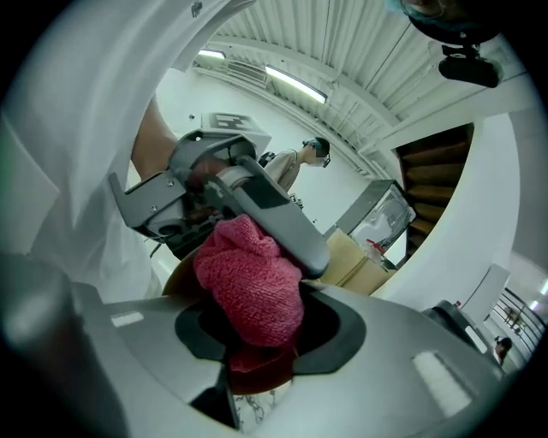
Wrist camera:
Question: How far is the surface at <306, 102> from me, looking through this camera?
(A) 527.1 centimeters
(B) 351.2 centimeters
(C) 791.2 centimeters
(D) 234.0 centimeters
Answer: D

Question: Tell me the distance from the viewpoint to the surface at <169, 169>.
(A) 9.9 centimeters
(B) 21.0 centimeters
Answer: A

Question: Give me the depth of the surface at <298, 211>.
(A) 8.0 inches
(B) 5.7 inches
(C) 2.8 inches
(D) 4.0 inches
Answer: D

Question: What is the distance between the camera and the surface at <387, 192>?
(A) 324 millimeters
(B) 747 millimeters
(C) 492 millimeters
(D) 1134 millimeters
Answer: D

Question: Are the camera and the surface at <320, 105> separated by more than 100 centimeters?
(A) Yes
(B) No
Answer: A

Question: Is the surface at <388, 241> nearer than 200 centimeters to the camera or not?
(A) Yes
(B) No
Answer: A

